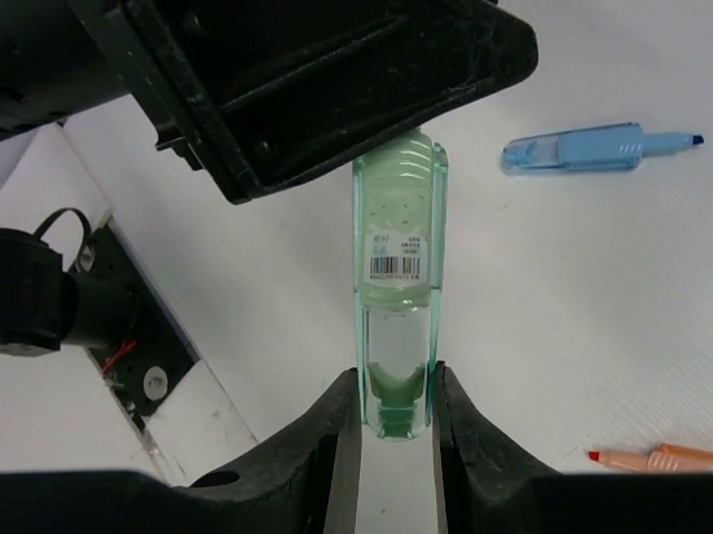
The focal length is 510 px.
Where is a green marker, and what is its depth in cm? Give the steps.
Pixel: (401, 177)
Edges: (400, 138), (400, 440)
Size in the image = 440 - 138 = 302 px
True size ≈ 8.3 cm
Depth = focal length * true size / size in the image = 510 * 8.3 / 302 = 14.0 cm
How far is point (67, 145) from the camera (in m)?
0.56
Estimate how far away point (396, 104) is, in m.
0.13
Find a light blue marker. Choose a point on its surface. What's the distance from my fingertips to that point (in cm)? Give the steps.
Where the fingertips would meet: pixel (398, 380), depth ≈ 14.9 cm
Light blue marker: pixel (611, 148), depth ≈ 29.7 cm
Ahead = object depth - fingertip depth = 29.7 - 14.9 = 14.8 cm
Right of the fingertips ≈ 11.9 cm
Down from the fingertips ≈ -11.6 cm
Total distance = sqrt(ahead^2 + right^2 + down^2) = sqrt(14.8^2 + 11.9^2 + (-11.6)^2) = 22.3 cm
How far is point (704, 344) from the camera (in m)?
0.28
